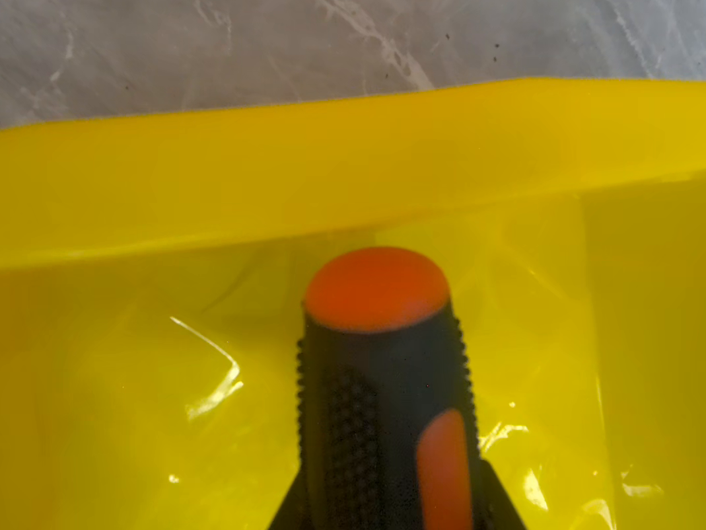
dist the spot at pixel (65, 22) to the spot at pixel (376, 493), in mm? roughly 137 millimetres
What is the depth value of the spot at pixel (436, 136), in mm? roughly 59 millimetres
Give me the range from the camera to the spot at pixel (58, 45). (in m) roughly 0.127 metres
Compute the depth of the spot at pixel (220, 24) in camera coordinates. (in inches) roughly 5.0 inches
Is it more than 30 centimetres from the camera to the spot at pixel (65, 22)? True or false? false
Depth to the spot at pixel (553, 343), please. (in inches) roughly 5.4 inches
